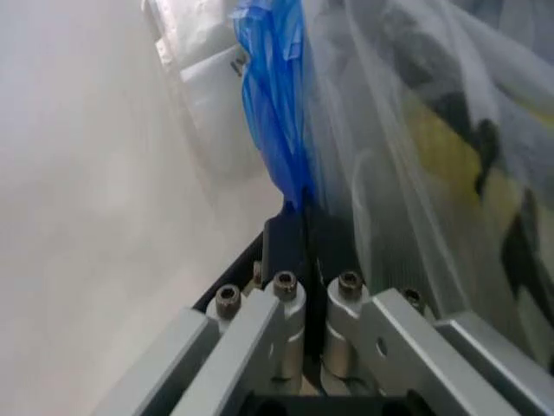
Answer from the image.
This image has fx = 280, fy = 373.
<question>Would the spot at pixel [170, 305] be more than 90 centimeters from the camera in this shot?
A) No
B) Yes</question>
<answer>A)</answer>
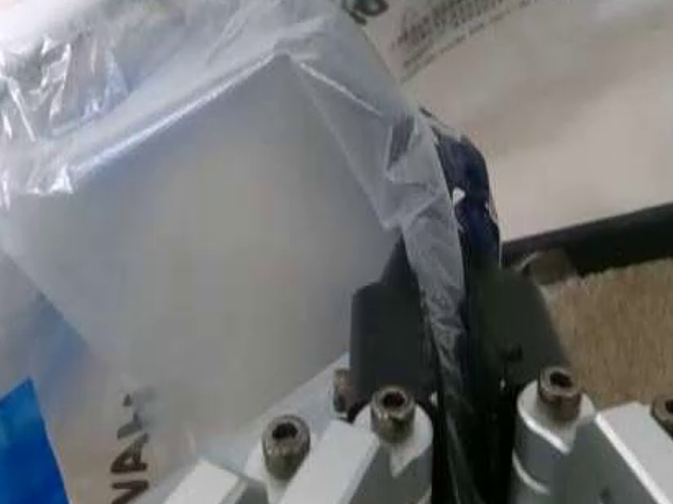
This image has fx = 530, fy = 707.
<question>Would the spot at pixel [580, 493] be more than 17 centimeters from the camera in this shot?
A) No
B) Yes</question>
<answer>A)</answer>
